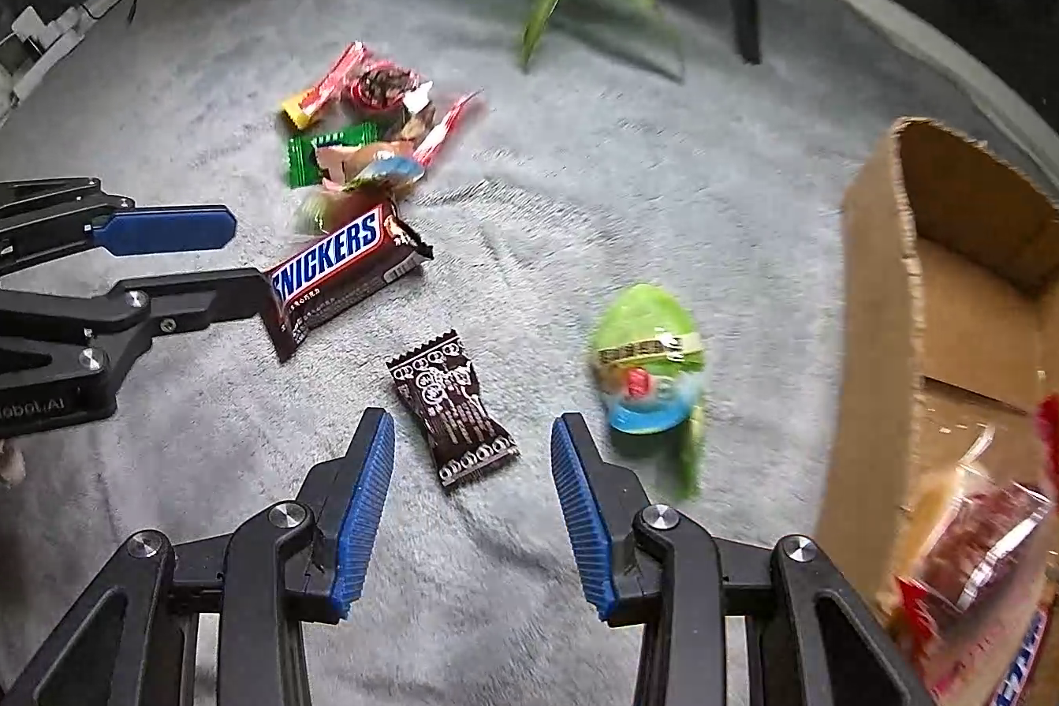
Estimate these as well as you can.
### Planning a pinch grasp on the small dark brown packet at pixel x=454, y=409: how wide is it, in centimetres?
Approximately 2.4 cm.

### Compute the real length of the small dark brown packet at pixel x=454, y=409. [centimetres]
About 5.0 cm.

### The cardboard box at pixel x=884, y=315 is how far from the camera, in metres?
It's roughly 0.115 m from the lens.

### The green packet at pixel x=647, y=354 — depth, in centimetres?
Roughly 14.9 cm from the viewpoint.

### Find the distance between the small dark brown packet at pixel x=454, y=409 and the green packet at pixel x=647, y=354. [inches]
~2.6 in

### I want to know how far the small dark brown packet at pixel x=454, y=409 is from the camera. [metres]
That's 0.163 m.

